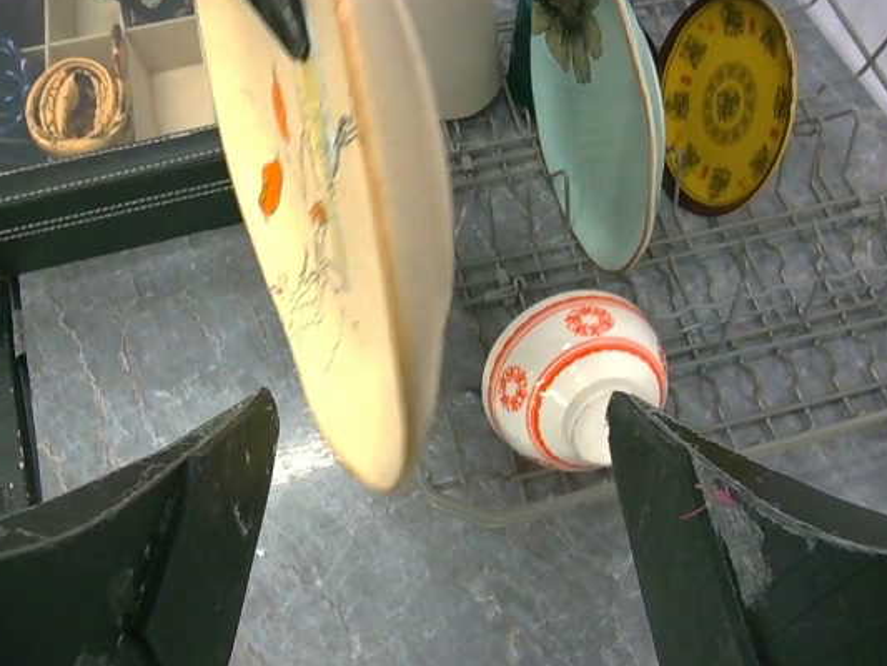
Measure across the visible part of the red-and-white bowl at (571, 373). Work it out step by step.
Physical size ~ 10.6 cm
Opposite edges: (511, 445), (639, 309)
Size in pixels = sqrt((639 - 511)**2 + (445 - 309)**2) = 187 px
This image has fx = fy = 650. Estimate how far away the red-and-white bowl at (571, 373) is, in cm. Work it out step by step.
Distance = focal length * physical size / size in pixels = 650 * 10.6 / 187 = 36.8 cm
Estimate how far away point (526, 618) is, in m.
0.39
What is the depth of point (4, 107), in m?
0.45
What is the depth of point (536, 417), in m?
0.35
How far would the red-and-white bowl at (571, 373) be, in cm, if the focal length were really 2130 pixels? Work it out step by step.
Distance = focal length * physical size / size in pixels = 2130 * 10.6 / 187 = 120.7 cm
